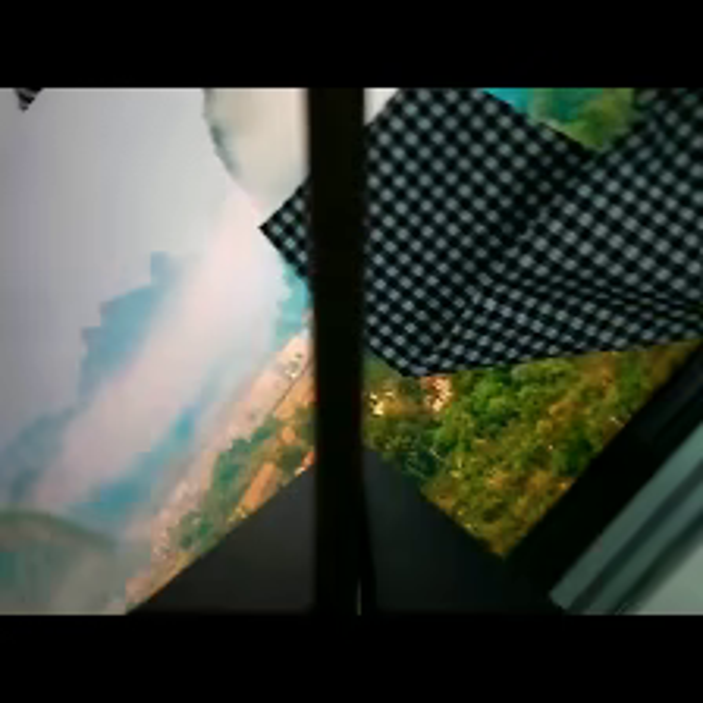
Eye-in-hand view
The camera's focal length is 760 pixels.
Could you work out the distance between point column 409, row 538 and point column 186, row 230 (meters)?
Approx. 0.361 m
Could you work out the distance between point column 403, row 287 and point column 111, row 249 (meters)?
Approx. 0.182 m
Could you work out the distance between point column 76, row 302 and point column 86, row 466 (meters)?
Approx. 0.107 m
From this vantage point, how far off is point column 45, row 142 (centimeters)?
Approx. 45.5 cm
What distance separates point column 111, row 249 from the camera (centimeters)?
Approx. 46.0 cm
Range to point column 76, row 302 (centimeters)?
Approx. 47.2 cm
